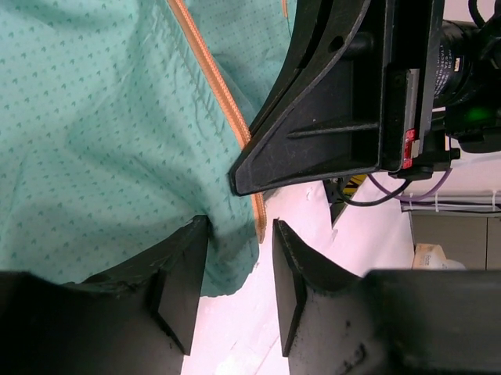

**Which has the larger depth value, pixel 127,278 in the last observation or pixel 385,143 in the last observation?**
pixel 385,143 in the last observation

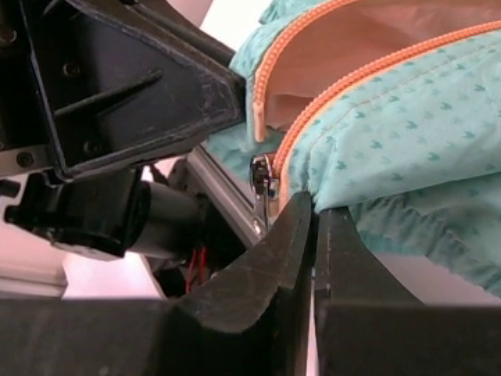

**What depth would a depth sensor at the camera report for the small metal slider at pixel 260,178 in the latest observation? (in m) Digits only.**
0.158

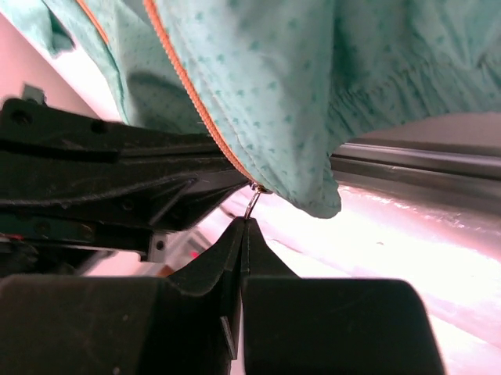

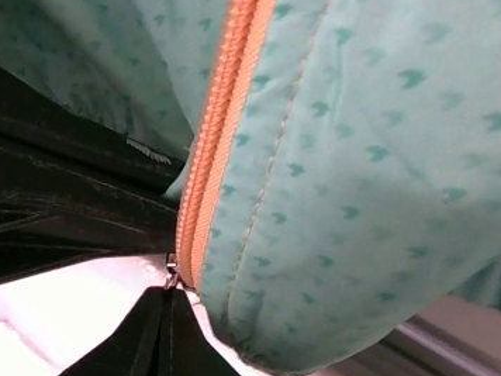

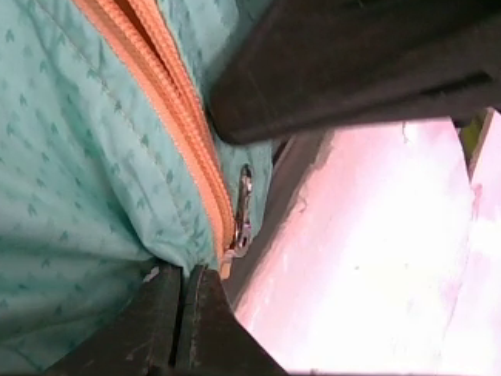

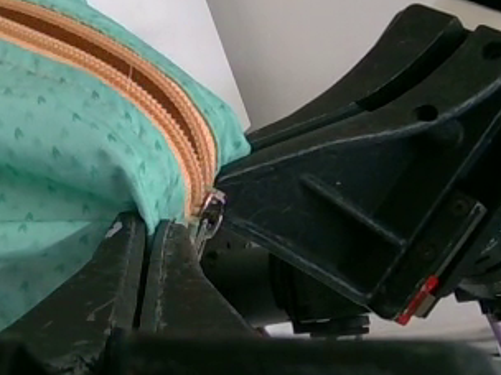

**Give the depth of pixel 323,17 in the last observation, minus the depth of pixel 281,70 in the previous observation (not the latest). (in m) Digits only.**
0.585

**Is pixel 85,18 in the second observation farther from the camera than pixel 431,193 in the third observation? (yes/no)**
Yes

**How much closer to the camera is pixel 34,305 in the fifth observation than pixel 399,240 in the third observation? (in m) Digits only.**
0.042

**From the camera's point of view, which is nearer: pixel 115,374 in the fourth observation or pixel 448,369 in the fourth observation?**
pixel 115,374 in the fourth observation

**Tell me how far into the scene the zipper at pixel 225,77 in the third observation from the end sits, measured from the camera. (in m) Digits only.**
0.084

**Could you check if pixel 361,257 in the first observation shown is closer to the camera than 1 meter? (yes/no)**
Yes

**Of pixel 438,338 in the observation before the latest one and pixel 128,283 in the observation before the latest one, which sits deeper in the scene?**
pixel 438,338 in the observation before the latest one

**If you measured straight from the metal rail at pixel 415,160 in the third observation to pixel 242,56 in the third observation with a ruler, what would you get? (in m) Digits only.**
0.087

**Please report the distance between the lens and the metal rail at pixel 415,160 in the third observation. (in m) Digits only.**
0.127

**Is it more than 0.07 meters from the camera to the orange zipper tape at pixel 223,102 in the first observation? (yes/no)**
Yes

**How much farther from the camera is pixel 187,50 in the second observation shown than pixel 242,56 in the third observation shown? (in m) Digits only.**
0.099

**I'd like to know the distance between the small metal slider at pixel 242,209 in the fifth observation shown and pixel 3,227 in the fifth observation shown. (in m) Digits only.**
0.065

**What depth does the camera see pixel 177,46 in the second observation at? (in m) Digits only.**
0.181

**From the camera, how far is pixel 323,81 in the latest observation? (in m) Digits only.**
0.750

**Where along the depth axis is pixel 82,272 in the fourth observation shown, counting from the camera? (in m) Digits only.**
0.221

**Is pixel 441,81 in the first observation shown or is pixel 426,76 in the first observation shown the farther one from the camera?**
pixel 441,81 in the first observation shown

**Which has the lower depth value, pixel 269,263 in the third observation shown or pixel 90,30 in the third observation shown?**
pixel 269,263 in the third observation shown

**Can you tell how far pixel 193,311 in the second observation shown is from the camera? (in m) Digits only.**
0.075

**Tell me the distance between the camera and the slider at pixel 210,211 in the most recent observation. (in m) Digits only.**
0.174

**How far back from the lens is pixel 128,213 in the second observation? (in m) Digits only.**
0.453

